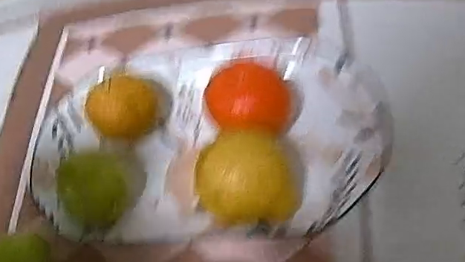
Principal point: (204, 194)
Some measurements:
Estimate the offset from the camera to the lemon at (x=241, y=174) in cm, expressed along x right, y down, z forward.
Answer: (2.3, -1.5, 27.5)
